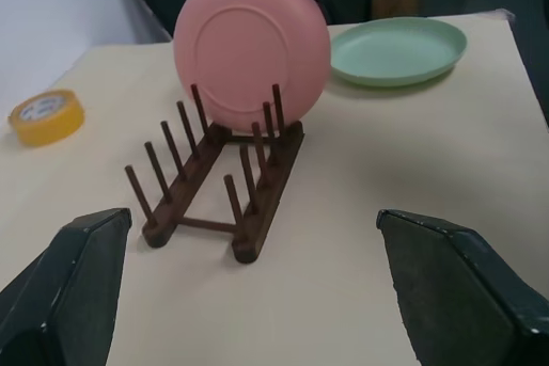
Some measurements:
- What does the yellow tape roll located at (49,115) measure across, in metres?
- Close to 0.097m.
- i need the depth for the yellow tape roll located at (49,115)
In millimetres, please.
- Close to 606mm.
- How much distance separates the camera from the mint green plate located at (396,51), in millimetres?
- The depth is 600mm.
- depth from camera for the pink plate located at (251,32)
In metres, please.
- The depth is 0.446m.
